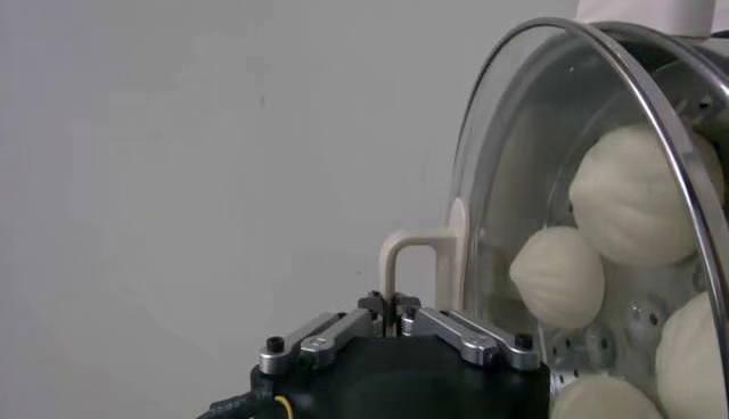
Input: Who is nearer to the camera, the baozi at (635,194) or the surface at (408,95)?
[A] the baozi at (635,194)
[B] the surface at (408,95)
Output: [A] the baozi at (635,194)
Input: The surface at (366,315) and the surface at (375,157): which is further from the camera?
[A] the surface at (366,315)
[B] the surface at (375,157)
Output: [B] the surface at (375,157)
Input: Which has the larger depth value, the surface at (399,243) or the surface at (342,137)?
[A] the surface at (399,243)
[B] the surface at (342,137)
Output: [B] the surface at (342,137)
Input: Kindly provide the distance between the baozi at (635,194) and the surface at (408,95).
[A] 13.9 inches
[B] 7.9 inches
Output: [A] 13.9 inches
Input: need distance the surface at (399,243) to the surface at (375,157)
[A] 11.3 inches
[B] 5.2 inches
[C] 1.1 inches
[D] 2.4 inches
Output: [A] 11.3 inches
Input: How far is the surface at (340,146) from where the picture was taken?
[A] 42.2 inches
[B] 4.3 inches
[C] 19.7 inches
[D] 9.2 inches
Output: [C] 19.7 inches
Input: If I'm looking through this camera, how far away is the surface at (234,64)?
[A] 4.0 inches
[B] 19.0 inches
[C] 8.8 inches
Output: [B] 19.0 inches
